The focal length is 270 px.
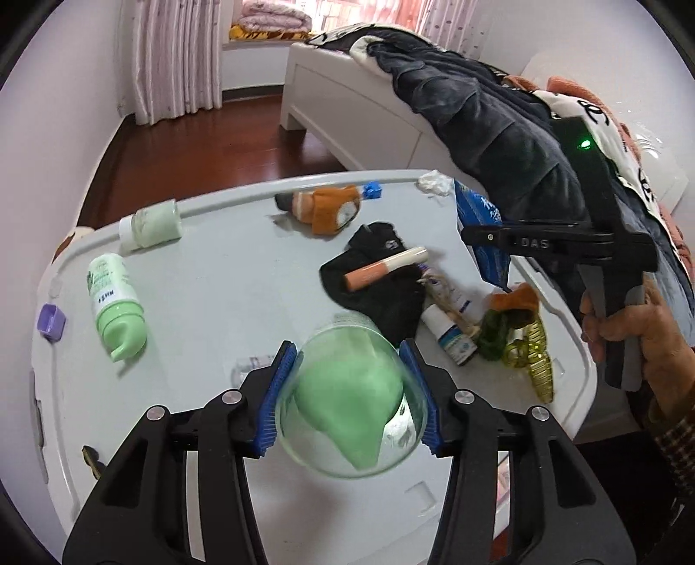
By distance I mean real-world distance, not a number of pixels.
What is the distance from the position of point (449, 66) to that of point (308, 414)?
0.750 m

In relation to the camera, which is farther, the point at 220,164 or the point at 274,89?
the point at 274,89

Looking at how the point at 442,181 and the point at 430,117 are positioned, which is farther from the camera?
the point at 430,117

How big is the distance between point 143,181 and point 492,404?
1303 millimetres

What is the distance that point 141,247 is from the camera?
0.698 feet

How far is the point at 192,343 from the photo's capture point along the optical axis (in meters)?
0.185

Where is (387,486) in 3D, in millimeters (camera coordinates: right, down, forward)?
(28, 148, 151)

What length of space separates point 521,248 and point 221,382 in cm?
23.3

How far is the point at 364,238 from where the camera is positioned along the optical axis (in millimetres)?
266

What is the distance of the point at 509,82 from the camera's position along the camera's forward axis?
2.240ft

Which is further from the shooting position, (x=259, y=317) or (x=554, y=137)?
(x=554, y=137)

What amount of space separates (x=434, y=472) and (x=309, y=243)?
0.242 metres

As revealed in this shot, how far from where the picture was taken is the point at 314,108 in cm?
89.5

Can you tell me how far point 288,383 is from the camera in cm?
9.0

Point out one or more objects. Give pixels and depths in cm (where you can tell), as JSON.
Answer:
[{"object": "orange sock", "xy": [330, 209], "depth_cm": 25.5}, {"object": "purple cap", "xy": [51, 320]}, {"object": "dark blanket", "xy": [478, 109], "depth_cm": 36.6}, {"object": "pale jar", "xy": [150, 224], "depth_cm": 20.2}, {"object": "orange-white tube", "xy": [387, 267], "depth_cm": 23.9}, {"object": "clear cap", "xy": [348, 400]}]

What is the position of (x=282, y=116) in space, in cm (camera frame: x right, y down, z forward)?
(-34.6, -85.5, 115.7)

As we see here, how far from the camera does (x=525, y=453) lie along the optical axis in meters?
0.051

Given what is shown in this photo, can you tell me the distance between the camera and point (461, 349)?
21.5 centimetres
